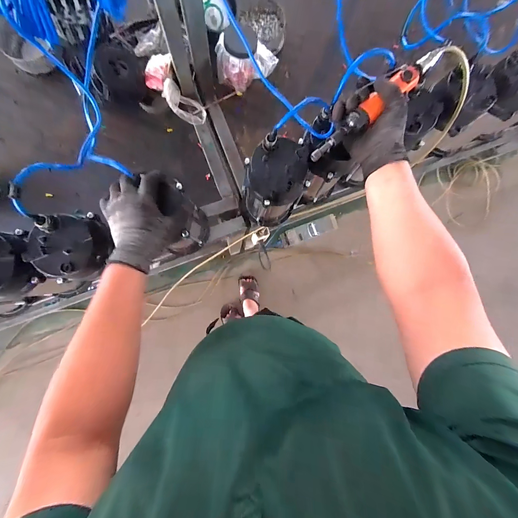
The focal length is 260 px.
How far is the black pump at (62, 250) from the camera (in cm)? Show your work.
Endpoints: (25, 246), (113, 246)
Physical span ≈ 15.7 cm
Span in the image = 113 - 25 = 88 px
Distance from the camera = focal length · physical span / span in the image = 260 · 15.7 / 88 = 46.4 cm
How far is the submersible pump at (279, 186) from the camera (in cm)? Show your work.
Endpoints: (268, 135), (268, 227)
Physical span ≈ 21.7 cm
Span in the image = 227 - 135 = 92 px
Distance from the camera = focal length · physical span / span in the image = 260 · 21.7 / 92 = 61.3 cm
